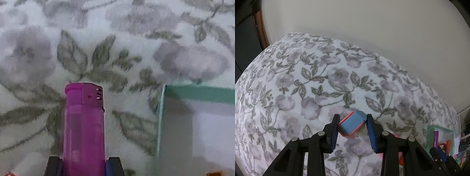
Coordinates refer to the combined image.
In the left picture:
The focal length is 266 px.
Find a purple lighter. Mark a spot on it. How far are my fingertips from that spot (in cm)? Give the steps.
Where the fingertips would meet: at (82, 168), depth ~ 12.9 cm
Purple lighter: at (83, 158), depth ~ 12.0 cm
Ahead = object depth - fingertip depth = 12.0 - 12.9 = -0.9 cm
Right of the fingertips ~ 0.0 cm
Down from the fingertips ~ -0.7 cm
Straight-line distance = sqrt(ahead**2 + right**2 + down**2) = sqrt((-0.9)**2 + 0.0**2 + (-0.7)**2) = 1.1 cm
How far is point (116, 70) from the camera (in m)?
0.230
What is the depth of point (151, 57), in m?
0.233
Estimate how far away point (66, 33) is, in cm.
25.1
